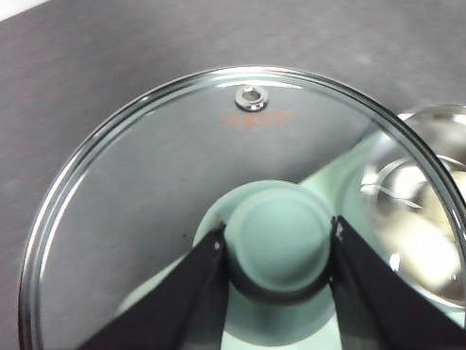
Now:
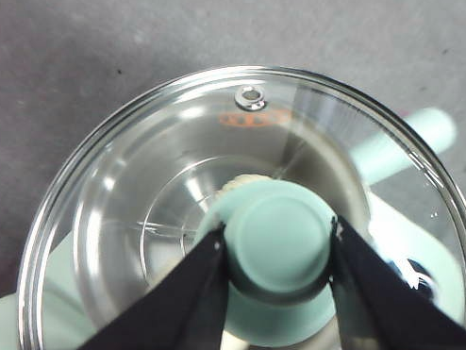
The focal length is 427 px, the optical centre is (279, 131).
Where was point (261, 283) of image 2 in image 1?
moved
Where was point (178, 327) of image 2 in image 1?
on the gripper
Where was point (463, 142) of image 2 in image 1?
out of view
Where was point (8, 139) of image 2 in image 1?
hidden
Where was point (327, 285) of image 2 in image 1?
moved
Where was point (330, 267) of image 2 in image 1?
on the gripper
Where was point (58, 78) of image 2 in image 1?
hidden
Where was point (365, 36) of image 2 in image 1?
out of view
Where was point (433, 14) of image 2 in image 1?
out of view
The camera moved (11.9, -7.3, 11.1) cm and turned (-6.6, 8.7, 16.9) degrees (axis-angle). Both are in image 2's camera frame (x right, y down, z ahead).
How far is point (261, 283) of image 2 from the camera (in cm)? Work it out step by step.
Match in image 1: it moved, so can't triangulate
Depth by eye: about 10.3 cm
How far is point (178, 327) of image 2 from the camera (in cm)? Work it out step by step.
Match in image 1: it moves with the camera, so can't triangulate
Depth by eye: about 7.8 cm
